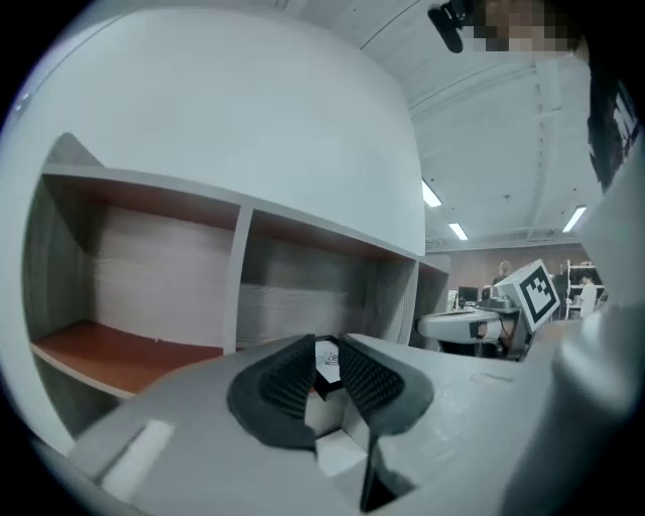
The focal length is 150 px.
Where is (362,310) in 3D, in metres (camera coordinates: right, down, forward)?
(0.098, 0.133, 0.373)

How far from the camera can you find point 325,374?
195 millimetres

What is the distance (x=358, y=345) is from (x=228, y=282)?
0.114 m

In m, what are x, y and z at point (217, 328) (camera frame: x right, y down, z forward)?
(-0.177, 0.114, 0.208)

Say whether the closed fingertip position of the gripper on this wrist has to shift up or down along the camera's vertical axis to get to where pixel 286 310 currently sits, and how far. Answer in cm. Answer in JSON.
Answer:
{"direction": "down", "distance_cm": 4.5}

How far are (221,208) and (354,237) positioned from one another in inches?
6.14

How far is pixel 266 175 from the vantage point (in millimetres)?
250

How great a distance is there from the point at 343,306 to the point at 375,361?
282mm

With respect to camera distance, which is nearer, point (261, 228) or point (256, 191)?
point (261, 228)

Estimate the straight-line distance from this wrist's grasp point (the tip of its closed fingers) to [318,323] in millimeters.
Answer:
215

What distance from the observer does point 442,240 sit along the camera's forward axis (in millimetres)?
3970

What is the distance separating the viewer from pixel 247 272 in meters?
0.240

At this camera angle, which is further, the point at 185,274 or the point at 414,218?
the point at 414,218

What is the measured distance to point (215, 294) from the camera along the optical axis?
0.210 metres

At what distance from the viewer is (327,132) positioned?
322 mm

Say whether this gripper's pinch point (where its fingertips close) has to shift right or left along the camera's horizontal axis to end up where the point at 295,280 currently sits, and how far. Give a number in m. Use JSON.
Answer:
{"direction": "left", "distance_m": 0.062}

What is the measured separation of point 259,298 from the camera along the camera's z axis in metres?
0.249

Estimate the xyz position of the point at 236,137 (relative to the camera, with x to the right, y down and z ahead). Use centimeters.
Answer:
(-16.6, -23.0, 21.6)

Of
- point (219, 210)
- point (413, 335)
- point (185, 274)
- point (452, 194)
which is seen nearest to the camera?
point (219, 210)

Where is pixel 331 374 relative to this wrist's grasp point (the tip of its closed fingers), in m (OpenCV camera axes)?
(0.002, 0.121, 0.086)

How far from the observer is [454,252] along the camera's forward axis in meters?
3.856

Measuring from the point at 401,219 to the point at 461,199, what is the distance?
2933mm

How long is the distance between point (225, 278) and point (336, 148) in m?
0.385

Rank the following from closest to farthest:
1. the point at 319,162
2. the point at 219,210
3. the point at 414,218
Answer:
the point at 219,210 < the point at 319,162 < the point at 414,218

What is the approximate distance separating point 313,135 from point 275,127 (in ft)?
0.305

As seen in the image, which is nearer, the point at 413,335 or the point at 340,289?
the point at 340,289

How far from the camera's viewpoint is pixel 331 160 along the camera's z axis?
0.326 metres
